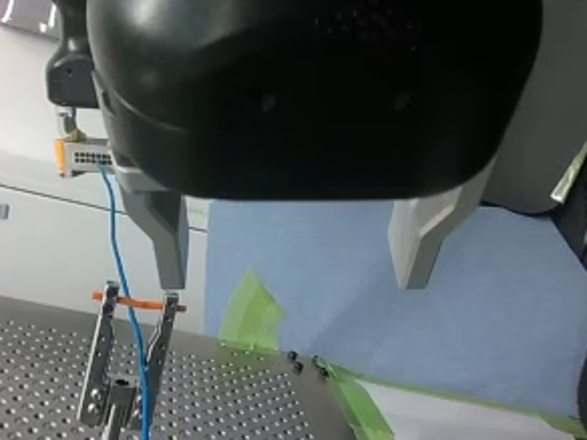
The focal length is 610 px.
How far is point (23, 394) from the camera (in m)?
0.47
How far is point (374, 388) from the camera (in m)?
0.68
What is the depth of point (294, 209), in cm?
113.8
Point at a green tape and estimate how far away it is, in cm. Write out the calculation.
Pixel: (254, 314)
Endpoints: (230, 304), (282, 320)
Size in pixels = √((282 - 230)² + (320 - 304)²) = 54 px
Real size ≈ 6.9 cm
Distance from the camera = focal length × real size / size in pixels = 610 × 6.9 / 54 = 77.9 cm
